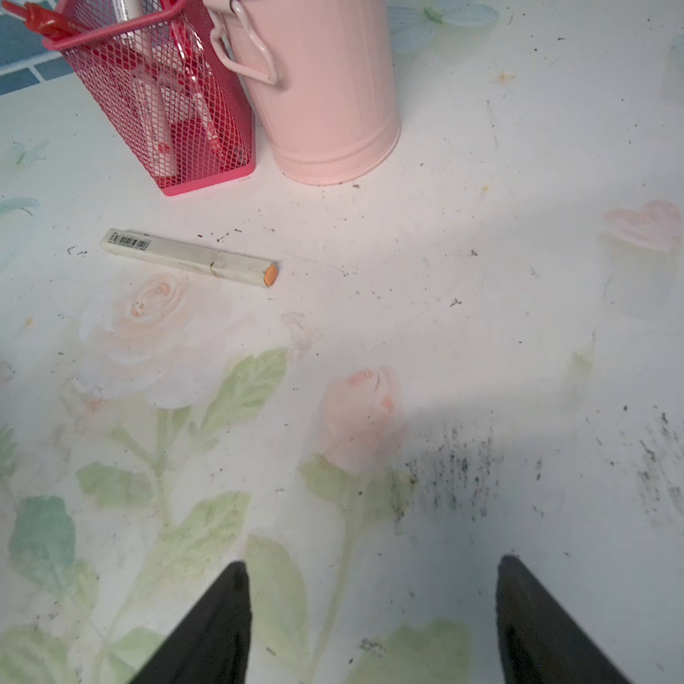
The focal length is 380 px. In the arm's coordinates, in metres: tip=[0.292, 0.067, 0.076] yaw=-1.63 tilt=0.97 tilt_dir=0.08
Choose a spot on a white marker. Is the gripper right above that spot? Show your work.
White marker: at (192, 259)
Going straight down, the gripper lands at: (396, 575)
Gap right in the picture ≈ -0.123 m
Gap up in the picture ≈ 0.162 m
Picture right, in the arm's axes = (cos(yaw), sin(yaw)) = (cos(-1.63), sin(-1.63)) = (-0.059, -0.998)
Picture up, in the arm's axes = (-sin(yaw), cos(yaw)) = (0.998, -0.059)
Move = gap right × picture right + gap up × picture up = -0.123 × (-0.059, -0.998) + 0.162 × (0.998, -0.059) = (0.169, 0.113) m
Target = tip + move = (0.292, 0.067) + (0.169, 0.113) = (0.461, 0.180) m
Length of the move = √(0.169² + 0.113²) = 0.203 m
Lined up (within 0.02 m)? 0.203 ≥ 0.02, so no
